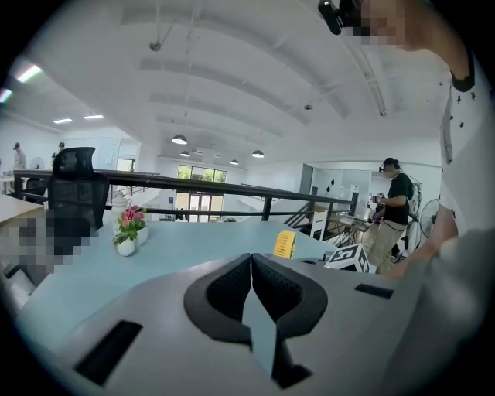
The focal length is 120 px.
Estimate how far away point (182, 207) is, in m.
6.754
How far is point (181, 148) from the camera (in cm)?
548.4
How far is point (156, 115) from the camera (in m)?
3.283
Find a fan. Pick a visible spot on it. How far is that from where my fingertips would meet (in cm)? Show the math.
Where the fingertips would meet: pixel (255, 250), depth ≈ 11.0 cm
Fan: pixel (284, 243), depth ≈ 24.6 cm
Forward = object depth - fingertip depth = 24.6 - 11.0 = 13.6 cm
Right of the fingertips ≈ 7.3 cm
Down from the fingertips ≈ 5.2 cm
Straight-line distance = √(forward² + right² + down²) = √(13.6² + 7.3² + 5.2²) = 16.3 cm
